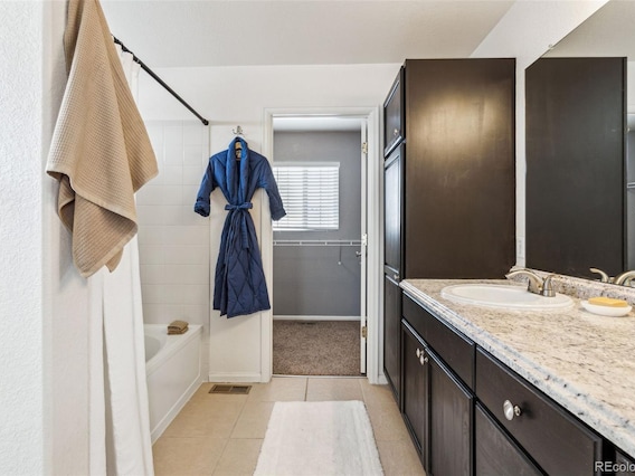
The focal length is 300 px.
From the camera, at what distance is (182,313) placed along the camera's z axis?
89.7 inches

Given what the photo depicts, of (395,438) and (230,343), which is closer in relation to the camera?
(395,438)

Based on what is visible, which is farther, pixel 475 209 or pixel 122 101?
pixel 475 209

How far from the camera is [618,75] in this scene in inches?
43.7

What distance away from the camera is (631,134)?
41.6 inches

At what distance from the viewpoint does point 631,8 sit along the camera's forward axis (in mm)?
1089

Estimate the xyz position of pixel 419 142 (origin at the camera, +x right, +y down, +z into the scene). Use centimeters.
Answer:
(54, -51, 163)

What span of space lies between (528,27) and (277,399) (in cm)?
260

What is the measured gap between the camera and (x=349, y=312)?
3856 millimetres

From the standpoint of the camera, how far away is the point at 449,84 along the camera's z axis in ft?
5.30

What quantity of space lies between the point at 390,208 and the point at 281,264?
2168 mm

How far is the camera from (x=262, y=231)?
7.38 ft

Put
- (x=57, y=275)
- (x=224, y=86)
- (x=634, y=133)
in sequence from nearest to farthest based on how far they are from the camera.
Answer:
(x=57, y=275)
(x=634, y=133)
(x=224, y=86)

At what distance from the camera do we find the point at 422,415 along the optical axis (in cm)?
135

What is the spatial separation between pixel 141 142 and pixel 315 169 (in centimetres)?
298

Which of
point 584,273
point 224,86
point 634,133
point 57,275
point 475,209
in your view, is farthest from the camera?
point 224,86

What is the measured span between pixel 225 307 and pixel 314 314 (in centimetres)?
189

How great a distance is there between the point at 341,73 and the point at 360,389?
2315 mm

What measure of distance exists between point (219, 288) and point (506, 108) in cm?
206

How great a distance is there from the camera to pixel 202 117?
2239mm

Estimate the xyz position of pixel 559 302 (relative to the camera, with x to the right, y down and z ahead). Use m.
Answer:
(0.85, 0.23, 1.09)

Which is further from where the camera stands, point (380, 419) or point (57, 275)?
point (380, 419)

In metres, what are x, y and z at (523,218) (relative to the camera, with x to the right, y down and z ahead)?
(1.06, -0.10, 1.59)
